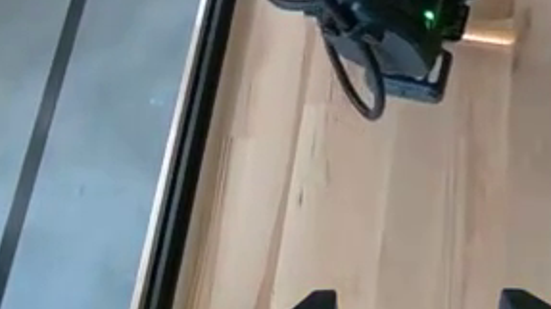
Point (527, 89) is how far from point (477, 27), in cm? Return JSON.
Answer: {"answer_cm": 7.3}
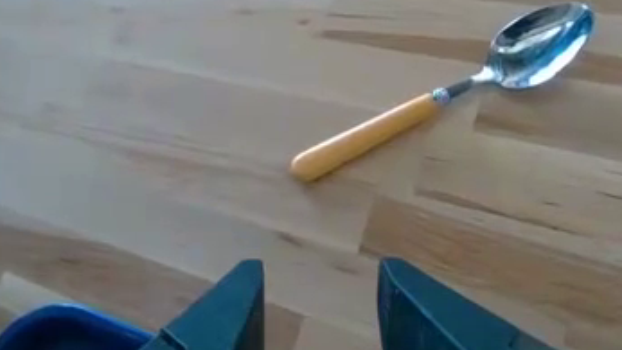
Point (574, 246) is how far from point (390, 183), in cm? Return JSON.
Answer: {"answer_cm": 10.6}
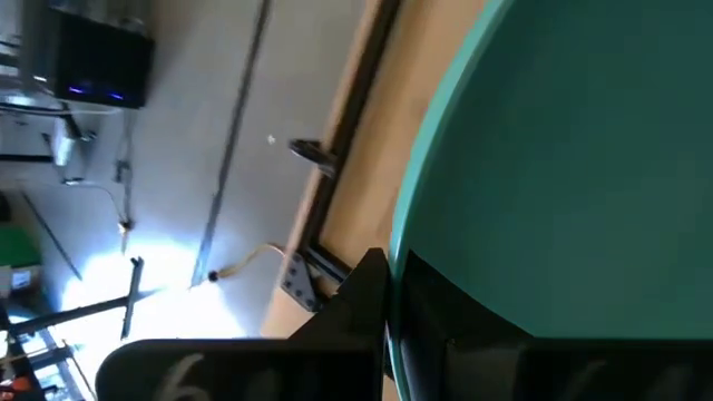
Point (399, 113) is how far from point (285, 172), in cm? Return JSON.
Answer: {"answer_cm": 139.6}
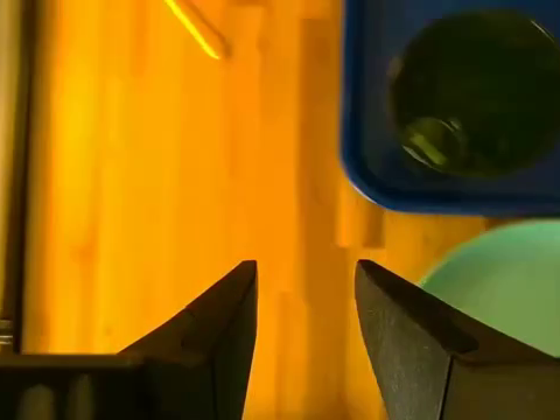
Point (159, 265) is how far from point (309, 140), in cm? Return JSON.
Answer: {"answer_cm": 21.0}
